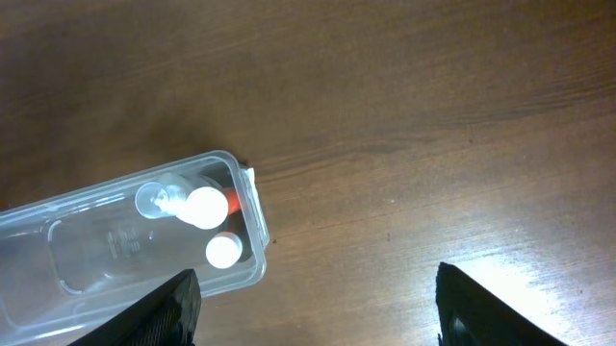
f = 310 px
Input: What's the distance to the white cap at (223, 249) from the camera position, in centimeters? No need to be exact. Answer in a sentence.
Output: Along the camera's viewing axis, the white cap at (223, 249) is 28 centimeters out.
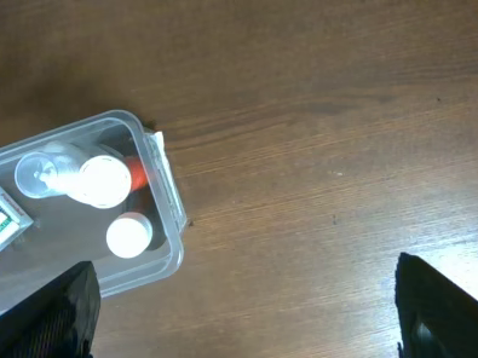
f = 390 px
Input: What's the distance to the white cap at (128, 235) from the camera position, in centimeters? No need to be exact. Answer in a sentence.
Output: Along the camera's viewing axis, the white cap at (128, 235) is 28 centimeters out.
